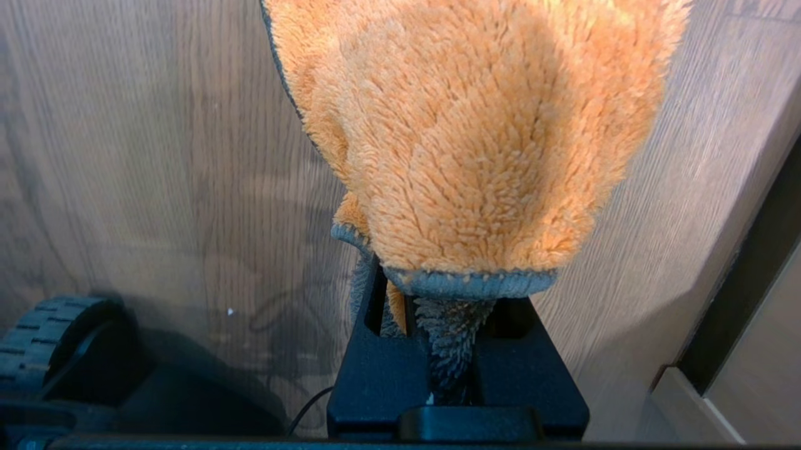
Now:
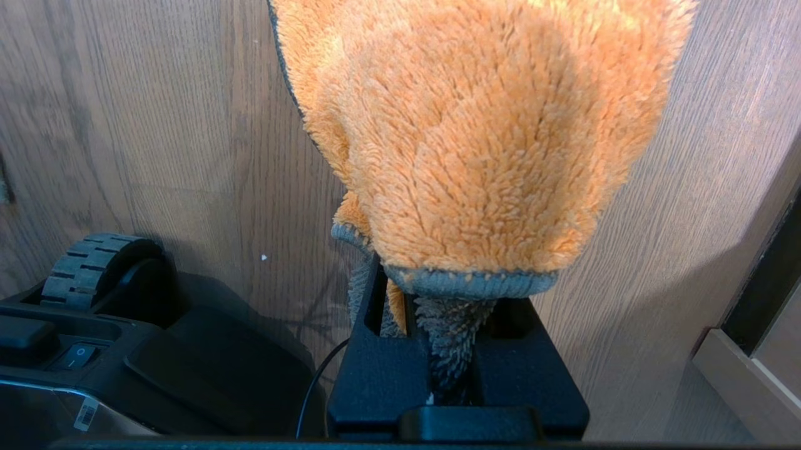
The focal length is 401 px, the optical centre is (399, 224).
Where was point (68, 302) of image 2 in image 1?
[18, 381]
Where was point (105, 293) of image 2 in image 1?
[59, 367]
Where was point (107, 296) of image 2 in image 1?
[62, 370]
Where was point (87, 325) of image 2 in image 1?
[38, 415]
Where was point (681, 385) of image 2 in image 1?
[642, 416]
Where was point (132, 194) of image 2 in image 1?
[89, 253]
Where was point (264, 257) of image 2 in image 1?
[230, 312]
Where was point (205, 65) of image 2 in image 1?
[163, 127]
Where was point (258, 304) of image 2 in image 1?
[226, 357]
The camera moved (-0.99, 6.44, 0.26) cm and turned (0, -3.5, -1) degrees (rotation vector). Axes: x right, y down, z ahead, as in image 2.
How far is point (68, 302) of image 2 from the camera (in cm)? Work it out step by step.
In image 1: (18, 381)
Lens distortion: small
With the camera's turn undone = (18, 381) rotated by (0, 3.5, 1) degrees = (60, 367)
Parallax in y = 367 - 302 = 65 px
Pixels from centre = 367 - 224 = 143 px
Depth = (focal length × move down - pixels from centre × move ahead) / parallax = (401 × 6.44 - 143 × 0.26) / 65 = (2582.44 - 37.18) / 65 = 2545.26 / 65 = 39.2 cm
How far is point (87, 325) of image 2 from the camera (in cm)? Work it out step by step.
In image 1: (38, 415)
Lens distortion: small
With the camera's turn undone = (38, 415) rotated by (0, 3.5, 1) degrees = (77, 400)
Parallax in y = 400 - 325 = 75 px
Pixels from centre = 400 - 224 = 176 px
Depth = (focal length × move down - pixels from centre × move ahead) / parallax = (401 × 6.44 - 176 × 0.26) / 75 = (2582.44 - 45.76) / 75 = 2536.68 / 75 = 33.8 cm
